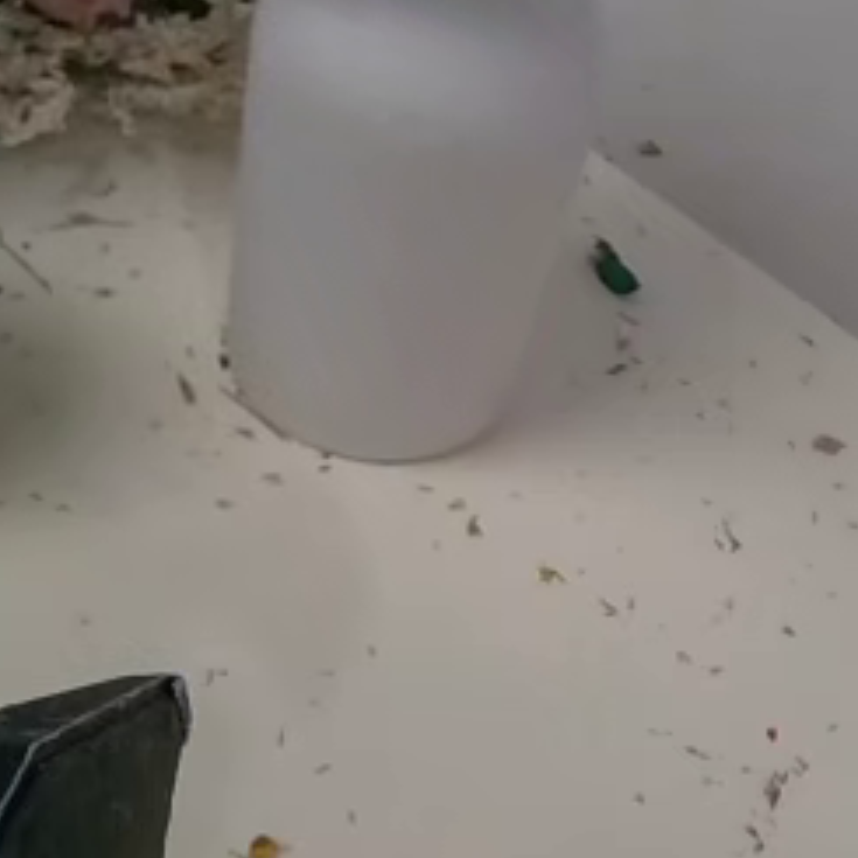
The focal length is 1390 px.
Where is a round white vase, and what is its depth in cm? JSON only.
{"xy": [407, 134], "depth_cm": 27.8}
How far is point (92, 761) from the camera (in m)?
0.08
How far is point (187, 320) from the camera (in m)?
0.36
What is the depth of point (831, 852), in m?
0.31
